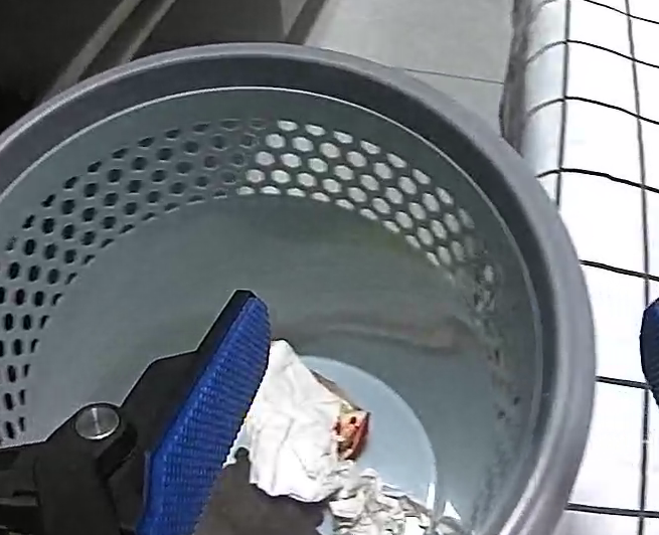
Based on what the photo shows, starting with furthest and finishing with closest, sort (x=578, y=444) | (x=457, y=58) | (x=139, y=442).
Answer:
1. (x=457, y=58)
2. (x=578, y=444)
3. (x=139, y=442)

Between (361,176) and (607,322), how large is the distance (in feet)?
0.458

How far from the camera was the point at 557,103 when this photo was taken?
270 millimetres

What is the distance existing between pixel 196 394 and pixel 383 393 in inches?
14.38

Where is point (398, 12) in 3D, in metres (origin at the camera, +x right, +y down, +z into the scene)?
(0.114, -0.446, 1.014)

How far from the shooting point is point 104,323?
1.101 feet

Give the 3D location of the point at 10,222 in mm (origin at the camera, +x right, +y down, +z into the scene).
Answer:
(-150, -13, 262)

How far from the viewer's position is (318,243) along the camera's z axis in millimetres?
350

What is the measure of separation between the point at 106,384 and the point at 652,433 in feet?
0.933

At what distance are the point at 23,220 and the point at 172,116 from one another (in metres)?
0.090

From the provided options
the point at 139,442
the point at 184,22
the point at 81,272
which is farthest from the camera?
the point at 184,22

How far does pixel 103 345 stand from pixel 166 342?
0.051 metres

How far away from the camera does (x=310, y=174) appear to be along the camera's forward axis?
0.314 meters

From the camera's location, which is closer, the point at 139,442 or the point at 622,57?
the point at 139,442

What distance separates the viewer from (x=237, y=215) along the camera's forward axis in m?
0.342

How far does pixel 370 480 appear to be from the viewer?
1.247 feet

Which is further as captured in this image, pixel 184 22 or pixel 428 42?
pixel 428 42

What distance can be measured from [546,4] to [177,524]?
1.111 ft

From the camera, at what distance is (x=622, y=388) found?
0.193m

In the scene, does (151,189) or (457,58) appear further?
(457,58)

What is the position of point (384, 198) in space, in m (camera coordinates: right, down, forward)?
(0.027, -0.034, 0.300)

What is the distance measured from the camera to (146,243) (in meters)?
0.335

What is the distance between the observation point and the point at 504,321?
24.0cm
